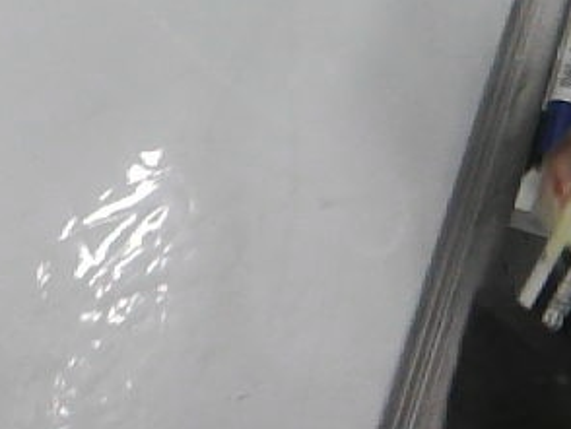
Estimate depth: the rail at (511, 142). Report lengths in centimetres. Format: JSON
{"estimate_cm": 31.2}
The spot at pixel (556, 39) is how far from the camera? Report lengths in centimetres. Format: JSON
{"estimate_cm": 32.3}
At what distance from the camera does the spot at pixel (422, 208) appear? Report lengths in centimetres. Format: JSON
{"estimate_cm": 30.0}
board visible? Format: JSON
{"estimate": true}
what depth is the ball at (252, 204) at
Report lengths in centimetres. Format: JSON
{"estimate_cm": null}
